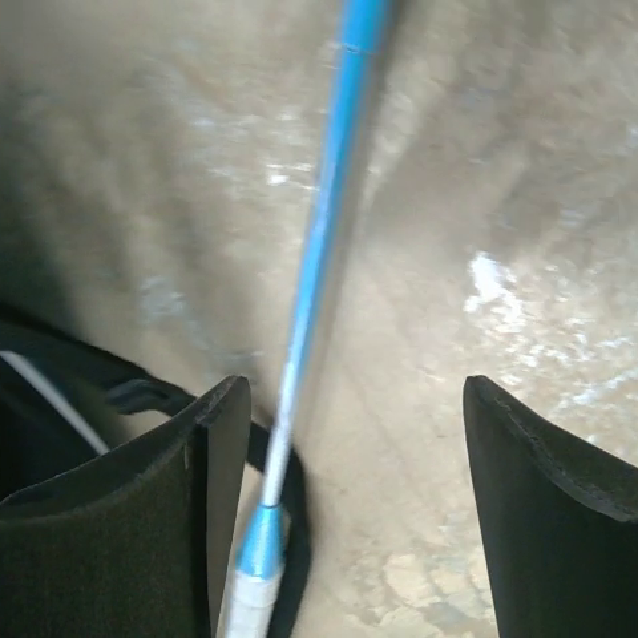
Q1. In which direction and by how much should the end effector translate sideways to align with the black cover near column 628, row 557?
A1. Right: 28mm

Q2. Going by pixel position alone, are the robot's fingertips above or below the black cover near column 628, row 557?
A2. Above

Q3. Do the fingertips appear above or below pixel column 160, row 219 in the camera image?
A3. Below

